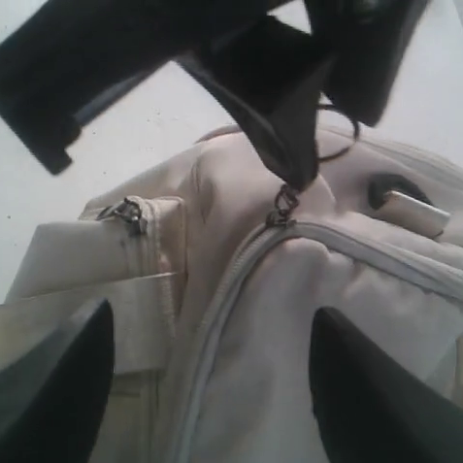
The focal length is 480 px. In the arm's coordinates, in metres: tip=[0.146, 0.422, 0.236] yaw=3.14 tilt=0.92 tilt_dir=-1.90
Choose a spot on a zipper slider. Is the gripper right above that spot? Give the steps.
Zipper slider: pixel (131, 214)
Where the gripper would land: (67, 420)
Gap right in the image ≈ -0.007 m, after correcting for the viewing angle (in raw pixels, the point is right of the landing spot)
Gap up in the image ≈ 0.071 m
Image right, in the arm's axes = (cos(yaw), sin(yaw)) = (cos(3.14), sin(3.14)) = (-1.000, 0.002)
Image up, in the arm's axes = (-sin(yaw), cos(yaw)) = (-0.002, -1.000)
Move = gap right × image right + gap up × image up = -0.007 × (-1.000, 0.002) + 0.071 × (-0.002, -1.000) = (0.007, -0.071) m
Target = tip + move = (0.146, 0.422) + (0.007, -0.071) = (0.153, 0.351) m
Distance to move = √(0.007² + (-0.071)²) = 0.071 m
Lined up (within 0.02 m)? 0.071 ≥ 0.02, so no
